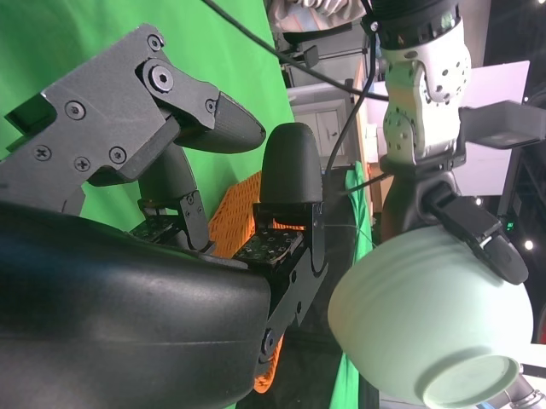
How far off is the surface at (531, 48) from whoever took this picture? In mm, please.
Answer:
3739 millimetres
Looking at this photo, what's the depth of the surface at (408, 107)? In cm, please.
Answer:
29.8 centimetres
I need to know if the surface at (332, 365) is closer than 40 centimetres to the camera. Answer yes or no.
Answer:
no
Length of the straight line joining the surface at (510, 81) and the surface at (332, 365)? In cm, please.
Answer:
214.5 centimetres
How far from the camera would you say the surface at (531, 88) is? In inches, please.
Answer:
147.5 inches
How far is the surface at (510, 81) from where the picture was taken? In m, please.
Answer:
2.065 metres
